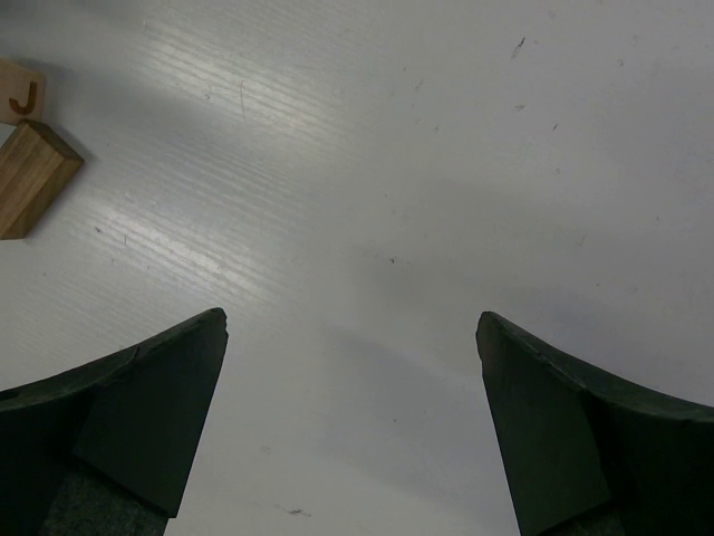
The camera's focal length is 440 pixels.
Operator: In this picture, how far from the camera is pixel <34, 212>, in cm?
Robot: 23.4 centimeters
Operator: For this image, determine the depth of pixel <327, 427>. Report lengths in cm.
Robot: 24.4 centimeters
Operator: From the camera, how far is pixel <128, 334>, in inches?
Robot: 9.7 inches
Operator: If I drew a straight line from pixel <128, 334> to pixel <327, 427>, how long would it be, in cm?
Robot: 12.3 centimeters
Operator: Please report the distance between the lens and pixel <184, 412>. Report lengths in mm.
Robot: 117 millimeters
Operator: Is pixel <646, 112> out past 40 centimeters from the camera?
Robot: no
